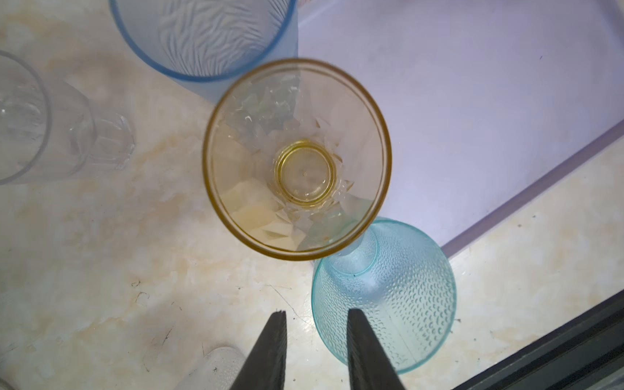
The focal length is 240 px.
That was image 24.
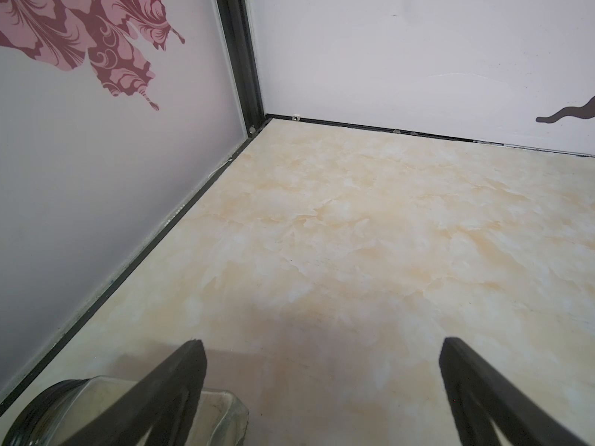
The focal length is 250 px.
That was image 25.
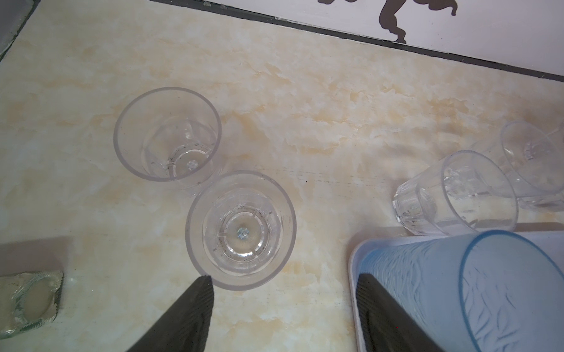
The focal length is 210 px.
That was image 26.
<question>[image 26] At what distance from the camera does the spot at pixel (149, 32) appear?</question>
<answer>The distance between the camera and the spot at pixel (149, 32) comes out to 31.0 centimetres.</answer>
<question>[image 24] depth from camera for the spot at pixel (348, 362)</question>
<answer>The z-distance from the camera to the spot at pixel (348, 362) is 9.2 centimetres.</answer>
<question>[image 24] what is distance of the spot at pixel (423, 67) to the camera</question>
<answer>The scene depth at the spot at pixel (423, 67) is 23.9 centimetres.</answer>
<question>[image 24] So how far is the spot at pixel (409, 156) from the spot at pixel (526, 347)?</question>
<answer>A string stretched from the spot at pixel (409, 156) to the spot at pixel (526, 347) would measure 21.9 centimetres.</answer>
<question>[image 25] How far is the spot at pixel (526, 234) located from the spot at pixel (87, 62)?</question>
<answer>The Euclidean distance from the spot at pixel (526, 234) to the spot at pixel (87, 62) measures 45.0 centimetres.</answer>
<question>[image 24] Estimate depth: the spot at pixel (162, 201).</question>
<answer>The distance between the lens and the spot at pixel (162, 201) is 24.9 centimetres.</answer>
